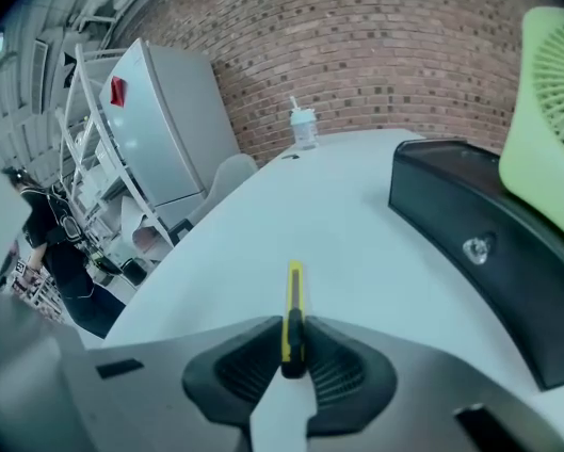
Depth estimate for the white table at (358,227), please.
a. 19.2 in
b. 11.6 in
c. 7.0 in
c
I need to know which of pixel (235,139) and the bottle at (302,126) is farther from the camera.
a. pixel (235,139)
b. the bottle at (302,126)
a
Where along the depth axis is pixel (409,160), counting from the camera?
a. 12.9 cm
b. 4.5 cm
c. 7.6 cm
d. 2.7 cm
a
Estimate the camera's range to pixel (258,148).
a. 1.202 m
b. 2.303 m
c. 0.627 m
a
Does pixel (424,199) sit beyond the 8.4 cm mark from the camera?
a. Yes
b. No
a
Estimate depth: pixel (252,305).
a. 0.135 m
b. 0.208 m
a
